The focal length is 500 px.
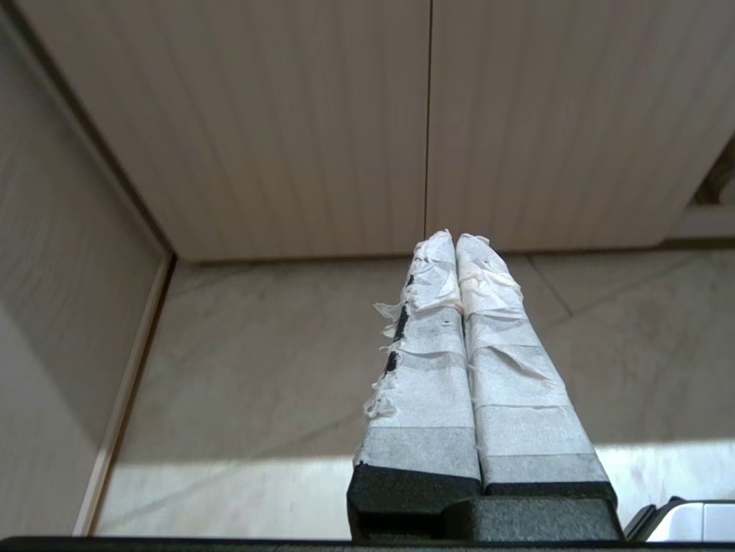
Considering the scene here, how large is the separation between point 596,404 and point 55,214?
0.792 meters

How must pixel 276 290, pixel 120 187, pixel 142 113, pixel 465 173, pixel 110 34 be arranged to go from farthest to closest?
pixel 276 290
pixel 120 187
pixel 465 173
pixel 142 113
pixel 110 34

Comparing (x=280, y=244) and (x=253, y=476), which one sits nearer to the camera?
(x=253, y=476)

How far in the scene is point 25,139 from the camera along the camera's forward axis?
0.614 m

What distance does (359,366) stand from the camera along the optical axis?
31.47 inches

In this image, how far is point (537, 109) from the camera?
2.002ft

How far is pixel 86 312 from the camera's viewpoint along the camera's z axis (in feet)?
2.331

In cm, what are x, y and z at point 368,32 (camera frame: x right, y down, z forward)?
(0.3, -26.0, 53.8)

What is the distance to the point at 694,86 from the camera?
57.3 cm

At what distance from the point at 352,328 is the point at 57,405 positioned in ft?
1.360

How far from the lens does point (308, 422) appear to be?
2.456ft

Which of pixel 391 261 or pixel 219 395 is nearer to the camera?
pixel 219 395

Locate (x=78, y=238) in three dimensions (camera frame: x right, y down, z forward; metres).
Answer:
(-0.383, -0.050, 0.702)

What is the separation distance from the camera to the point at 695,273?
0.850 meters

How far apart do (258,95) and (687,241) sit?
0.794 metres

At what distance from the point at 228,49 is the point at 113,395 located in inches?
20.10

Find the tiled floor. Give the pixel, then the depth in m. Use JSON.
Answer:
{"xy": [243, 344], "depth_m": 0.840}

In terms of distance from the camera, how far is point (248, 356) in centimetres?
82.5
